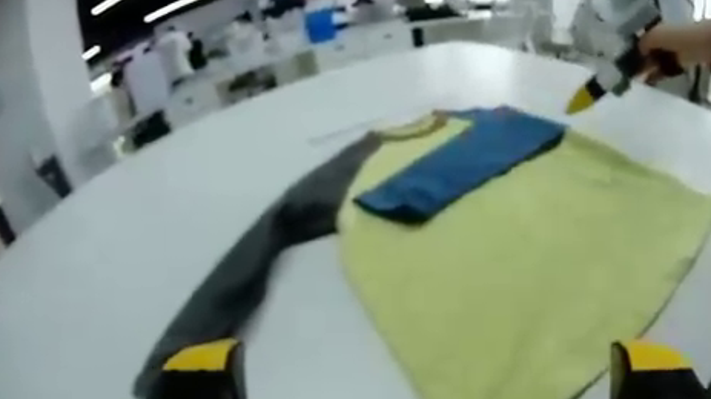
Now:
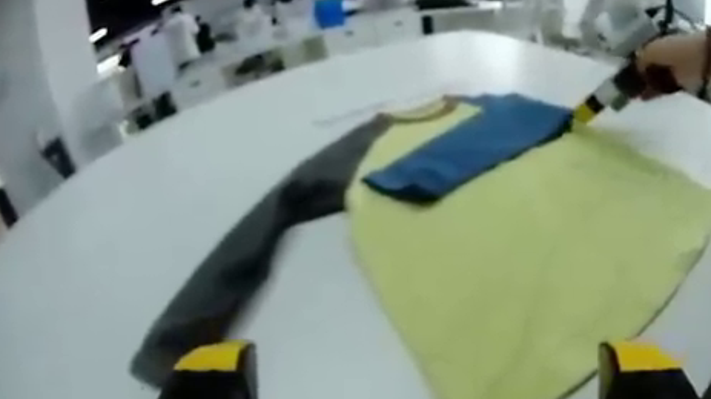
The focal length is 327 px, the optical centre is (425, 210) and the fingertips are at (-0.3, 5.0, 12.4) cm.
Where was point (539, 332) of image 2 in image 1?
[533, 347]
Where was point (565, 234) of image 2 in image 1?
[558, 247]
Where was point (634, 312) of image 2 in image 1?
[628, 322]
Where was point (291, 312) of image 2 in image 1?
[286, 334]
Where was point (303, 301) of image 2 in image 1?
[298, 323]
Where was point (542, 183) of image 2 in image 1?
[535, 196]
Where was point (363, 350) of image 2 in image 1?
[356, 370]
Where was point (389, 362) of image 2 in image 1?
[382, 382]
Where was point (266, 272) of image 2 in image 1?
[261, 295]
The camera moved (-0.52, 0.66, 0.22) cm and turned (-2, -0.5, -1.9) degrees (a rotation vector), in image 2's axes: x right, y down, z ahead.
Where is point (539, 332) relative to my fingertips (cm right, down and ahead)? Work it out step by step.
Same point in image 1: (533, 347)
Lens distortion: too large to triangulate
Depth by eye ≈ 19.2 cm
Right of the camera ≈ 7.4 cm
Down from the camera ≈ 7.9 cm
From the fingertips = (right, down, depth) - fingertips = (7.4, 7.9, 19.2) - (-0.3, 5.0, 12.4) = (7.7, 2.9, 6.8) cm
If I closed now, would that point be between the fingertips? no
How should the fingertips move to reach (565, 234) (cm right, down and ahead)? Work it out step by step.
Same point in image 1: (558, 247)
Lens distortion: small
Without the rotation = (558, 247) rotated by (2, 0.5, 1.9) degrees = (560, 240)
Shift in y = 240 - 234 = 6 px, too small to triangulate
Depth by eye ≈ 25.9 cm
Right of the camera ≈ 12.0 cm
Down from the camera ≈ 2.0 cm
From the fingertips = (right, down, depth) - fingertips = (12.0, 2.0, 25.9) - (-0.3, 5.0, 12.4) = (12.3, -3.0, 13.5) cm
If I closed now, would that point be between the fingertips? no
